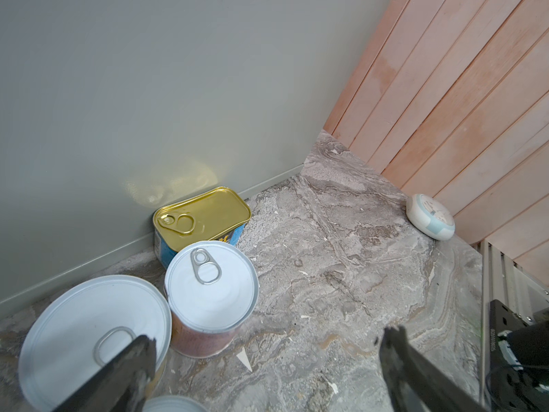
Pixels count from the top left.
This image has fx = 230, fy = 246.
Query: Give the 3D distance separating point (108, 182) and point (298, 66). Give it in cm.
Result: Around 20.4 cm
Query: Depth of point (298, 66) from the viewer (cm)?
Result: Around 24.4 cm
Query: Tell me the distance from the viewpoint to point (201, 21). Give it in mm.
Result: Around 142 mm
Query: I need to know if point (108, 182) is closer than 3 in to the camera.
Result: No
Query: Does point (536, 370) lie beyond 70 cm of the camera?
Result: No
